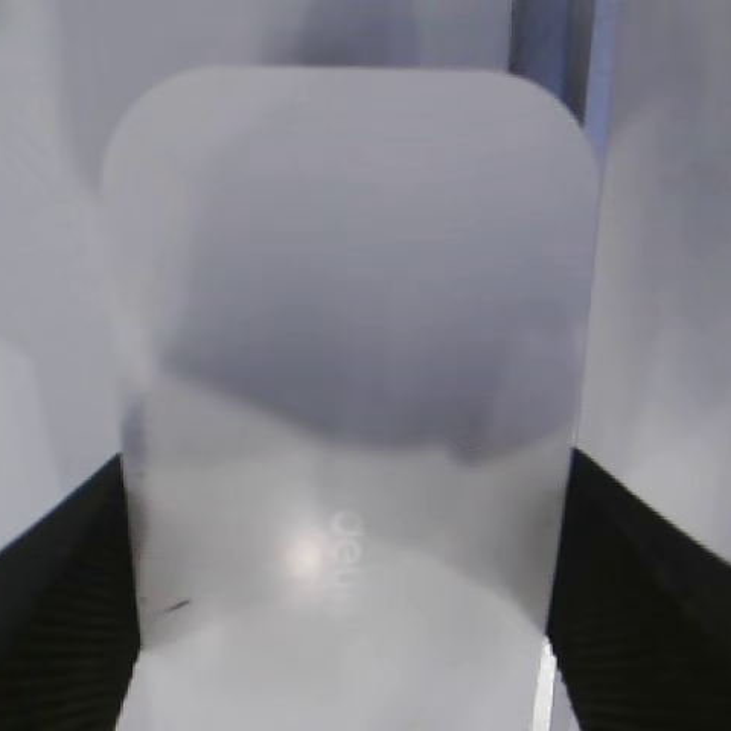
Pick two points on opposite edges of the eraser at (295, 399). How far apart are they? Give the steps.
Actual size: about 5.9 cm
Edges: (131, 399), (579, 399)
Size in the image = 579 - 131 = 448 px
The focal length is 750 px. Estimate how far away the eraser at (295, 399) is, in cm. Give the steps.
Depth = focal length * actual size / size in the image = 750 * 5.9 / 448 = 9.9 cm
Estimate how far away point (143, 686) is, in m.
0.112
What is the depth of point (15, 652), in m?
0.070
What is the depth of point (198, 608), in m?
0.108
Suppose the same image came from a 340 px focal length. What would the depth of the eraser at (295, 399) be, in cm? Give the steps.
Depth = focal length * actual size / size in the image = 340 * 5.9 / 448 = 4.5 cm
